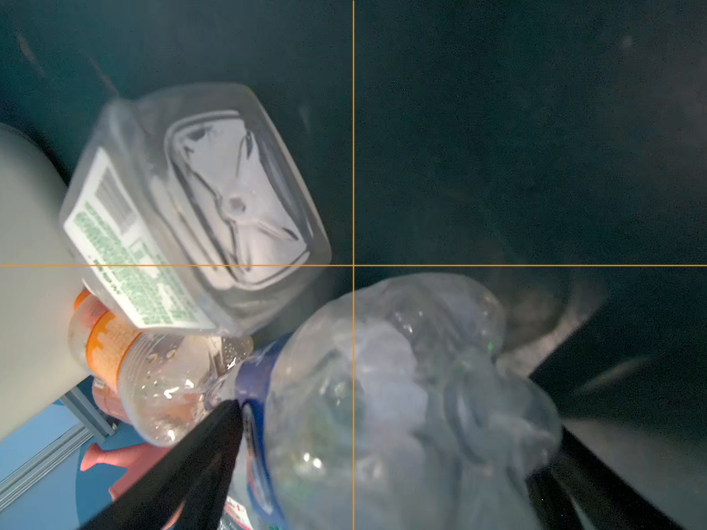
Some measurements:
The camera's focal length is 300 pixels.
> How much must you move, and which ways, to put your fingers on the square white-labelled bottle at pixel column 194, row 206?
Left: 4.2 centimetres; up: 6.2 centimetres; forward: 0.7 centimetres
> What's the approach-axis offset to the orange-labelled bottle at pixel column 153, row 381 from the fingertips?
4.0 centimetres
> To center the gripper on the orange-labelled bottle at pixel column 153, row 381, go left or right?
Left
